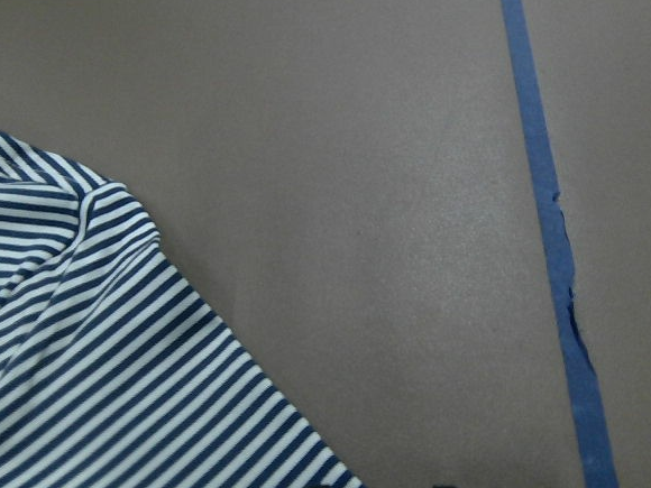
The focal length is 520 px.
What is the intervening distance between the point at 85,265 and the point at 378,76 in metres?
0.15

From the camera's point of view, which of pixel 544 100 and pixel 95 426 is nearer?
pixel 95 426

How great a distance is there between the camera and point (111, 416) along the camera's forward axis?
7.22 inches

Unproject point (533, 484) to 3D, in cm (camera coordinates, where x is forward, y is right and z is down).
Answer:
(16.2, 6.5, 7.5)

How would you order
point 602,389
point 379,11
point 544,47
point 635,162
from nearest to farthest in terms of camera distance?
point 602,389
point 635,162
point 544,47
point 379,11

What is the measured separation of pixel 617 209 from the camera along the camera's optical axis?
0.20 metres

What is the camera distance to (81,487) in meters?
0.17

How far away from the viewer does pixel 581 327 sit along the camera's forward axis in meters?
0.18

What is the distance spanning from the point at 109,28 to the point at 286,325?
19.8 cm

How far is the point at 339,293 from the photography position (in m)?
0.20

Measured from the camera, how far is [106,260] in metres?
0.21

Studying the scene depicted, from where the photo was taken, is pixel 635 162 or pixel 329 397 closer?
pixel 329 397

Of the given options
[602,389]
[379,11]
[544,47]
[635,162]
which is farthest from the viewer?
[379,11]

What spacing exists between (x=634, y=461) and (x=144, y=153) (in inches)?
8.87

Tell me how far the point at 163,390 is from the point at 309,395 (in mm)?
52

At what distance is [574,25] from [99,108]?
235 mm

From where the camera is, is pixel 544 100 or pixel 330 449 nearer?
pixel 330 449

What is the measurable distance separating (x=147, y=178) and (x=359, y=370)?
12.7cm

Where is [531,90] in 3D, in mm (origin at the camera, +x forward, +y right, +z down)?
(233, 94, -70)

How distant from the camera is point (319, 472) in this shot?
16.9cm

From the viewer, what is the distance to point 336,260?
0.20 meters

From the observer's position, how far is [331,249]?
20.7 cm

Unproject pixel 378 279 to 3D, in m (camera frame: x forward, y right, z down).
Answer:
(0.199, 0.020, 0.014)
